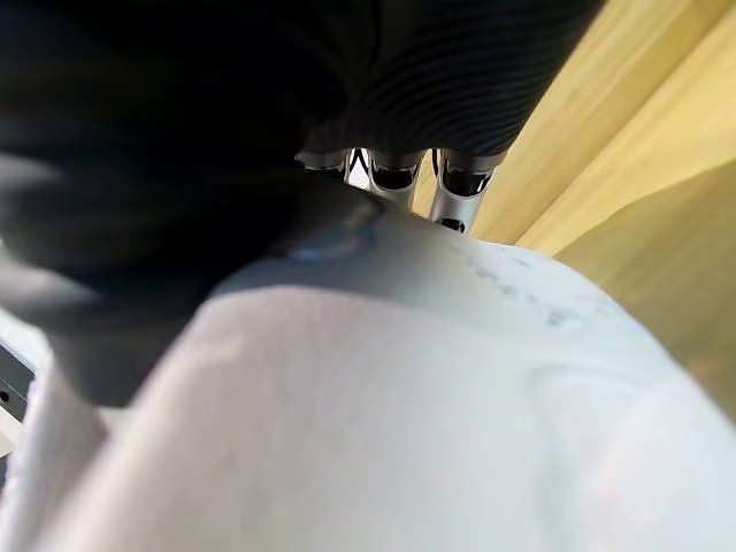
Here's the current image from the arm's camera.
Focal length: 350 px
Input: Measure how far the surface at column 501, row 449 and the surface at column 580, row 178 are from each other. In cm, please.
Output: ~13.6 centimetres
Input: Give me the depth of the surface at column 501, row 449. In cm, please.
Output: ~4.5 centimetres
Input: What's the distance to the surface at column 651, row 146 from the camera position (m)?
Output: ~0.110 metres
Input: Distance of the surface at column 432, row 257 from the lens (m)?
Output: ~0.071 metres
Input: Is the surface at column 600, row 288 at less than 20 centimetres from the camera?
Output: Yep
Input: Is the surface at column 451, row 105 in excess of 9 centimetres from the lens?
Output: Nope
